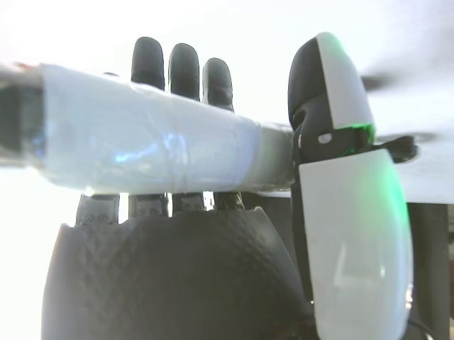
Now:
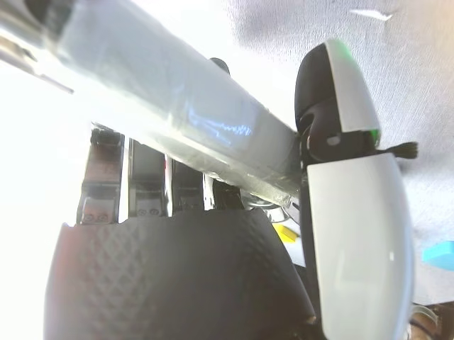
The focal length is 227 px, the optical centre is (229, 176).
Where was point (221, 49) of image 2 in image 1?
[171, 43]
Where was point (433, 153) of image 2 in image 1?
[405, 56]
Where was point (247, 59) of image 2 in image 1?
[195, 41]
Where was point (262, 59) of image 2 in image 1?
[206, 36]
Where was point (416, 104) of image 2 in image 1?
[359, 18]
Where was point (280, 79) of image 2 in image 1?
[230, 47]
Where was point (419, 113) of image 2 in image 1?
[368, 25]
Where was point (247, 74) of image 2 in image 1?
[202, 53]
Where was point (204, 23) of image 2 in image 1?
[147, 28]
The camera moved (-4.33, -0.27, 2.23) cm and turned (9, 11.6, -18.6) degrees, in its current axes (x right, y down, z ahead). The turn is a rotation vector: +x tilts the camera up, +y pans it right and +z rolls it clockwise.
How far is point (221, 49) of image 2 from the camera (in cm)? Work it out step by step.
Match in image 1: (171, 43)
Lens distortion: small
Without the rotation = (171, 43) rotated by (-9, -11.6, 18.6) degrees = (167, 63)
Parallax in x = 167 − 221 = -54 px
Pixels from centre = 167 − 229 = -62 px
Depth = (focal length × move right − pixels from centre × move ahead) / parallax = (227 × (-4.33) − (-62) × 2.23) / (-54) = (-982.91 − (-138.26)) / (-54) = -844.65 / (-54) = 15.6 cm
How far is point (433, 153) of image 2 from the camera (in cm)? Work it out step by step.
Match in image 1: (405, 56)
Lens distortion: too large to triangulate
Depth by eye ≈ 15.5 cm
